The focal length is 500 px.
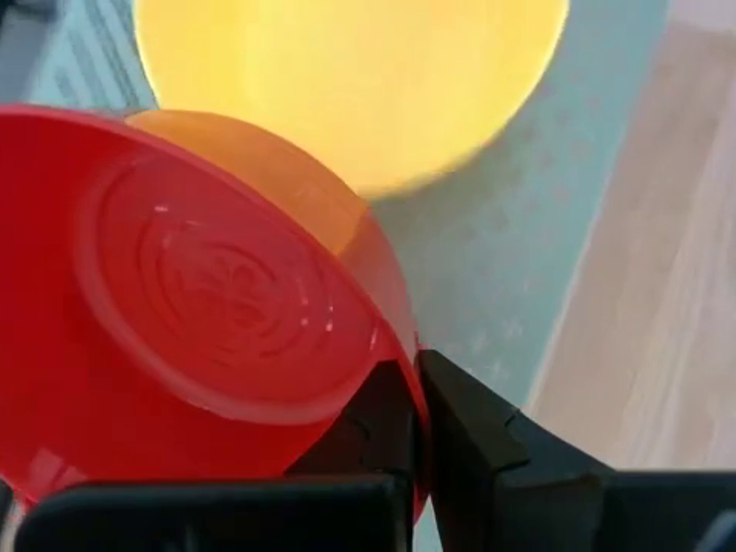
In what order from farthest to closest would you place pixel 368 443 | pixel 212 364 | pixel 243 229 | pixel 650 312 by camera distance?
pixel 650 312 → pixel 212 364 → pixel 243 229 → pixel 368 443

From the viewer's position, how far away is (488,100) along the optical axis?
129 millimetres

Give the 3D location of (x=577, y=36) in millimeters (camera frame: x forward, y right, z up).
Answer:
(167, 70, 80)

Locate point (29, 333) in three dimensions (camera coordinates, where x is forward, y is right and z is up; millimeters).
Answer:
(131, -91, -15)

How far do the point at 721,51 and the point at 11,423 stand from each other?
37.5cm

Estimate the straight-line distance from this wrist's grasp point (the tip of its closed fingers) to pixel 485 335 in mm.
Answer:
63

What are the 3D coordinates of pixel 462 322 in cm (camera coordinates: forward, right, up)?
(16.6, 3.1, -1.6)

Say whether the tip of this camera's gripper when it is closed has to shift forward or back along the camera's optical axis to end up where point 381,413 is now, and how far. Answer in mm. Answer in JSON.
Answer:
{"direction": "back", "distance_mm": 35}

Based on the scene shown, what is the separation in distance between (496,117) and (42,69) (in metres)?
0.175

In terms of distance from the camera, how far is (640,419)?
276mm

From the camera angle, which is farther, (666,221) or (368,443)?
(666,221)

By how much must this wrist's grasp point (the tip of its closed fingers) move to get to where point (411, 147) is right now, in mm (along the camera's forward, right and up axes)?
(28, 3, 56)

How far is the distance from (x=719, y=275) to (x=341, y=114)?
0.791 feet

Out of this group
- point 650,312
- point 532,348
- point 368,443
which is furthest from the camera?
point 650,312

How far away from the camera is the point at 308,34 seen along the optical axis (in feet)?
0.542

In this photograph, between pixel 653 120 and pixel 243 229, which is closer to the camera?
pixel 243 229

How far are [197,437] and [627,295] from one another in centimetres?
24.4

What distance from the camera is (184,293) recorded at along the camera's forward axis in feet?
0.434

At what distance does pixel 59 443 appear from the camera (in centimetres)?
13.2

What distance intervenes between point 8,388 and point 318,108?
12.0 cm

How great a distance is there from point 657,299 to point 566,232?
0.506 feet

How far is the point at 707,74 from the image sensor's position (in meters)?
0.285

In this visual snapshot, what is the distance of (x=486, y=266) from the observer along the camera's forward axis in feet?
0.545

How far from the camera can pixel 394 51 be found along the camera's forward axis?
0.518ft

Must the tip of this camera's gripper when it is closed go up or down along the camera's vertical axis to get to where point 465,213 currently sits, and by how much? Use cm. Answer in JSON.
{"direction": "up", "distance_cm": 4.1}

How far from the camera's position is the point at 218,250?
4.93 inches
